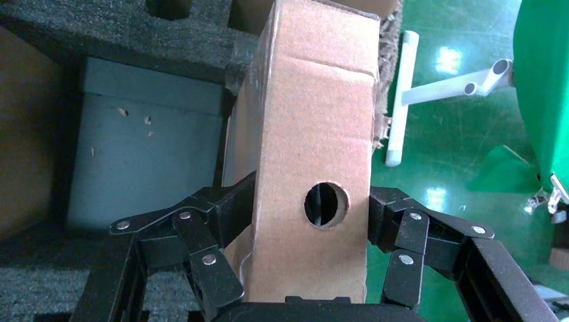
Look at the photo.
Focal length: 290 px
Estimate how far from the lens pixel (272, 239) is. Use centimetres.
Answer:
12.0
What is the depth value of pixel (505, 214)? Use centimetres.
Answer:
148.9
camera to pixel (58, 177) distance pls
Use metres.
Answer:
0.362
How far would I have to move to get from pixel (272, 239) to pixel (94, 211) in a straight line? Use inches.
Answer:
13.2
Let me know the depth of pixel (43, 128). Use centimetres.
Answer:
33.9
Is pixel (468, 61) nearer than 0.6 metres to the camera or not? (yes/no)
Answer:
No.
